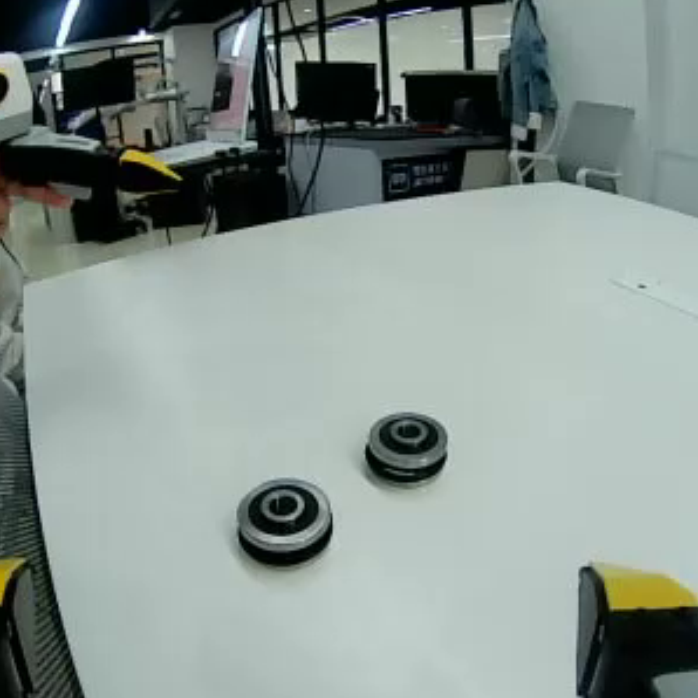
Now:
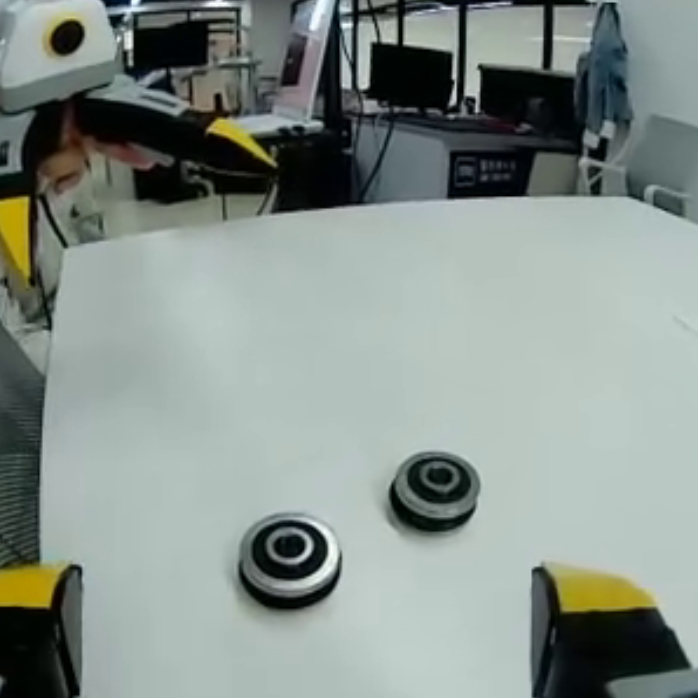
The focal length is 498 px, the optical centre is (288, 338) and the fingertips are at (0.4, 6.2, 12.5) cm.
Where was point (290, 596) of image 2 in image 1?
[287, 551]
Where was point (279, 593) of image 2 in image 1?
[277, 549]
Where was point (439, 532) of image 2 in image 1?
[414, 482]
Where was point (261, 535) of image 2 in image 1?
[256, 499]
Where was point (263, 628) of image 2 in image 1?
[264, 585]
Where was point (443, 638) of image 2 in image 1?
[435, 574]
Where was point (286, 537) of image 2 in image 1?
[280, 499]
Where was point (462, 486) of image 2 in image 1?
[430, 438]
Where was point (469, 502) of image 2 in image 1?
[439, 451]
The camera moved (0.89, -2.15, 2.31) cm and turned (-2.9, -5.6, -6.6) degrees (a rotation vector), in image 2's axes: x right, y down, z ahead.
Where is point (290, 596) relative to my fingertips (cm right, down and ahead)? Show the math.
In image 1: (287, 551)
Lens distortion: too large to triangulate
Estimated depth ≈ 17.6 cm
Right of the camera ≈ 0.1 cm
Down from the camera ≈ 10.1 cm
From the fingertips = (right, down, depth) − fingertips = (0.1, 10.1, 17.6) − (0.4, 6.2, 12.5) = (-0.3, 3.9, 5.1) cm
Would closing now pinch that exact spot? no
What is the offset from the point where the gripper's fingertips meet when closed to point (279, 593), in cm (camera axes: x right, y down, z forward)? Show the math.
In image 1: (277, 549)
Lens distortion: too large to triangulate
Estimated depth ≈ 17.6 cm
Right of the camera ≈ -0.3 cm
Down from the camera ≈ 10.0 cm
From the fingertips = (right, down, depth) − fingertips = (-0.3, 10.0, 17.6) − (0.4, 6.2, 12.5) = (-0.7, 3.8, 5.1) cm
Would closing now pinch that exact spot? no
